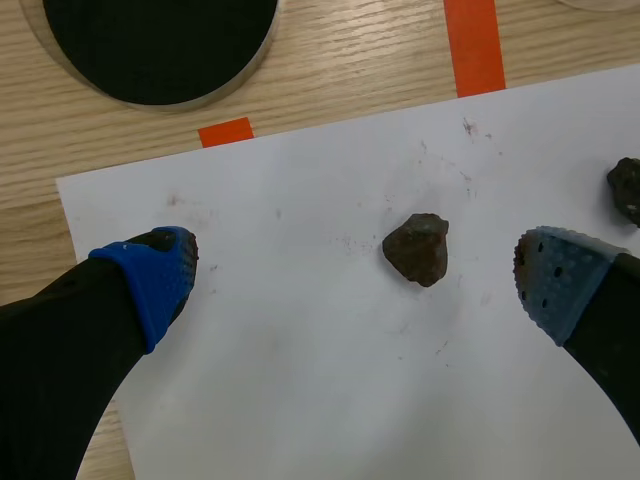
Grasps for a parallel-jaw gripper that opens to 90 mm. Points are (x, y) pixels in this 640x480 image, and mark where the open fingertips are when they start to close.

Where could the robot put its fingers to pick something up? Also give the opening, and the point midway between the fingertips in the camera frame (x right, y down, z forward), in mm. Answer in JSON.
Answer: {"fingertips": [[393, 289], [443, 201]], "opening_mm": 40, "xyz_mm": [37, 0, 156]}

